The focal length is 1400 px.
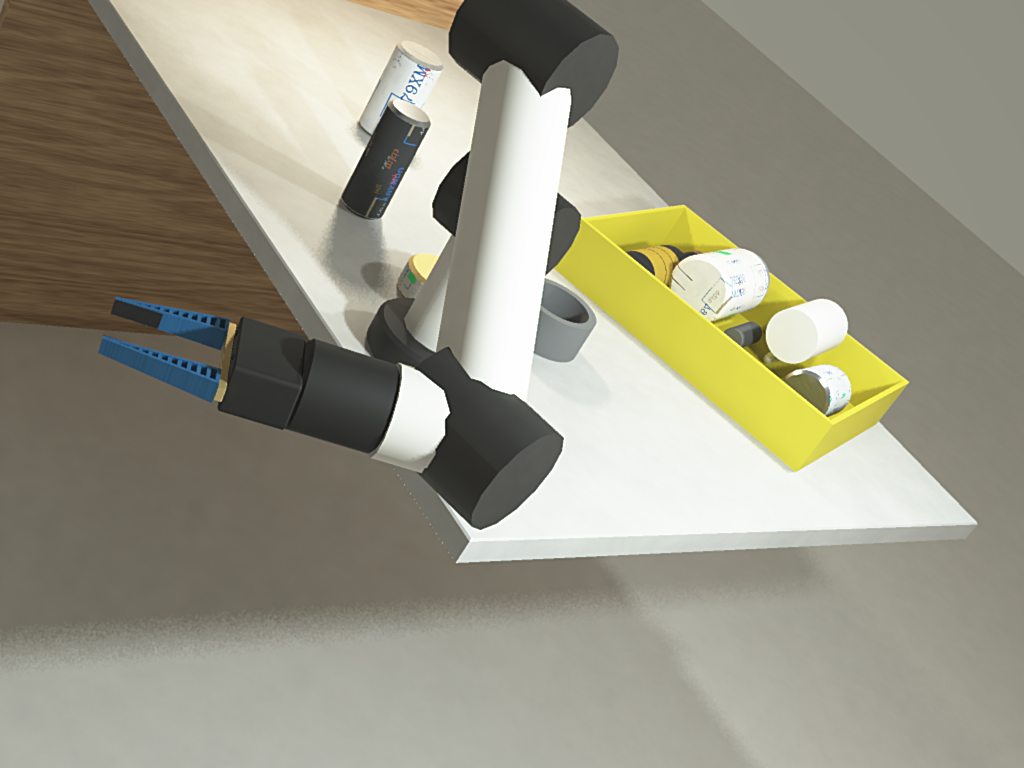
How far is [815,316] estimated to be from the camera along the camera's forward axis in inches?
70.13

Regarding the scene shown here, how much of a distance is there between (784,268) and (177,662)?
3108 millimetres

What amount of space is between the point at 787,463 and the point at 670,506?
0.276m

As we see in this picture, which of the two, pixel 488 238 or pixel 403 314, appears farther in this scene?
pixel 403 314

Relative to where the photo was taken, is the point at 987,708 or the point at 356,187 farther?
the point at 987,708

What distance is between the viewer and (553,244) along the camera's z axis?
1.318 meters

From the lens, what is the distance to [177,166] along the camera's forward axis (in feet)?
7.445

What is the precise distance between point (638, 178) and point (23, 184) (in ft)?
3.130

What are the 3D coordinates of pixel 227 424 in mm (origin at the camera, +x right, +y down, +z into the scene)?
(-483, 69, 2379)

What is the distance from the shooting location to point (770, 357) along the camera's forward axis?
5.999ft

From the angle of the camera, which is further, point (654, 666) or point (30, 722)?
point (654, 666)

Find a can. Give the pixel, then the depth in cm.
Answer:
[385, 159], 156.8 cm

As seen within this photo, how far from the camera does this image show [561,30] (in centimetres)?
110.9

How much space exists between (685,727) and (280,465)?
807 mm

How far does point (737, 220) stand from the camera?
4.756 metres

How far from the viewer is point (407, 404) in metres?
1.018

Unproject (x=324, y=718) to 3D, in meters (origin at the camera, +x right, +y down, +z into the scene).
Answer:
(-0.260, 0.464, 1.943)

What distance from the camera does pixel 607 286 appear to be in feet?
5.689
